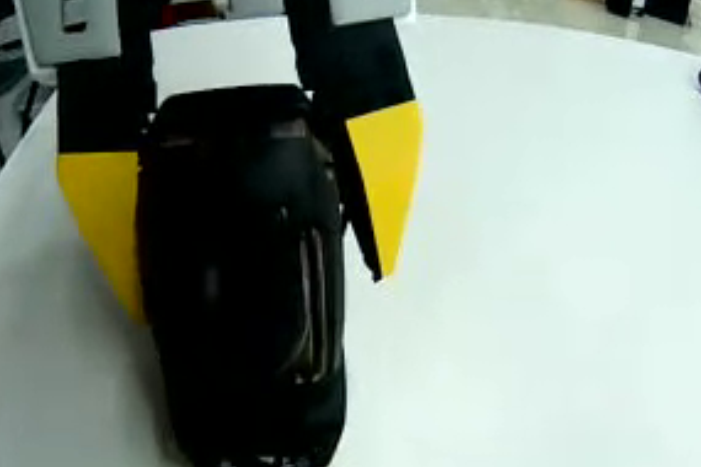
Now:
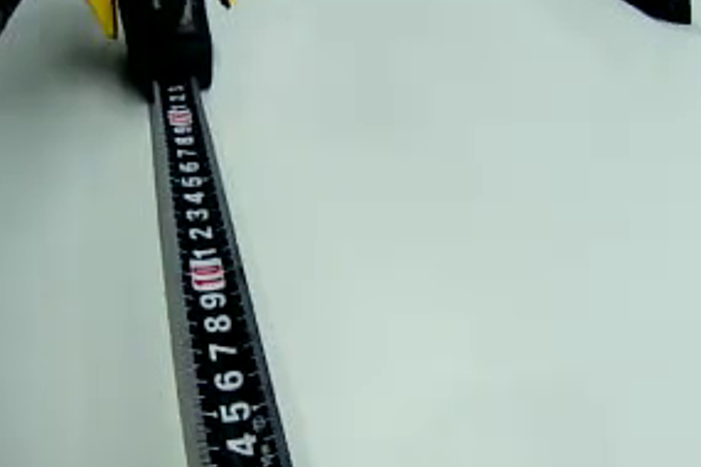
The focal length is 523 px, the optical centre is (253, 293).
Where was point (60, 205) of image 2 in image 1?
out of view
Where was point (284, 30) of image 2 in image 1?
[455, 286]
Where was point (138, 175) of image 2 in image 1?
out of view
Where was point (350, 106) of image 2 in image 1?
out of view
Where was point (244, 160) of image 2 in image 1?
out of view
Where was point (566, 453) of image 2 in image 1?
out of view
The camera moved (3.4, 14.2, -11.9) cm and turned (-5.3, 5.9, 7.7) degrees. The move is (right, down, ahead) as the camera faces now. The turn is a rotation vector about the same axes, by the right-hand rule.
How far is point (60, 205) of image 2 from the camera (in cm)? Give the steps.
Same point in image 1: out of view, so can't triangulate
Depth ≈ 21.9 cm
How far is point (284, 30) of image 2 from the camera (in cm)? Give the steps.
Same point in image 1: (455, 286)
Lens distortion: too large to triangulate
Depth ≈ 30.9 cm
